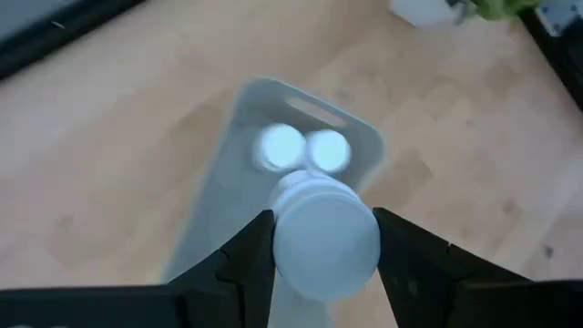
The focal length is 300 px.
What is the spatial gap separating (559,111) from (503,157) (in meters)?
0.135

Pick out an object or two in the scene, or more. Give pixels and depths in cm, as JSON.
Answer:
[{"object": "held bottle", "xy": [325, 239], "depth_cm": 9.0}]

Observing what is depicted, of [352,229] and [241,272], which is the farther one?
[352,229]

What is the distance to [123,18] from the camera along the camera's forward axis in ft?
0.911

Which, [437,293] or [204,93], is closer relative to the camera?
[437,293]

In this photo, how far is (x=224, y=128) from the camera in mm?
295

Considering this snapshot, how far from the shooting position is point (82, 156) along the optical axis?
26.0 cm

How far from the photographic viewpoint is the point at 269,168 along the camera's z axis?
250 millimetres

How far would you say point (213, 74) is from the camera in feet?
0.978

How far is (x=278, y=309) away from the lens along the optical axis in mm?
297

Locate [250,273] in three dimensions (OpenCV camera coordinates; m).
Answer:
(-0.010, 0.024, 0.067)

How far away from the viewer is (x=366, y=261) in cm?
9.2

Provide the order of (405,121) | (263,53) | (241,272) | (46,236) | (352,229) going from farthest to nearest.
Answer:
(405,121), (263,53), (46,236), (352,229), (241,272)

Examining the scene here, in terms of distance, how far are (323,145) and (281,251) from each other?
0.536 feet

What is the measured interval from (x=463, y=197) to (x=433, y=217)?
2.09 inches

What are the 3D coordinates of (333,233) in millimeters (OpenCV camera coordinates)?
(12, 20, 90)

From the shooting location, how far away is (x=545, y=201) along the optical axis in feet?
1.354
